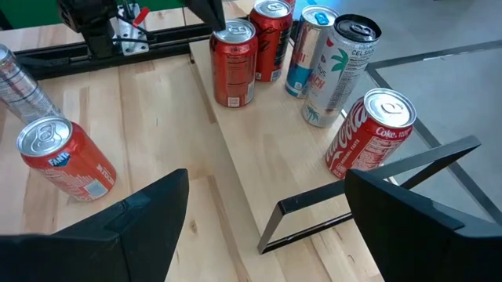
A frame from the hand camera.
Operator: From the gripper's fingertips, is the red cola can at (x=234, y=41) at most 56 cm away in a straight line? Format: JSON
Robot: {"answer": true}
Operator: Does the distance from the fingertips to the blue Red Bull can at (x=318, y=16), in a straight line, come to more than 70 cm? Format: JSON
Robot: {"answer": false}
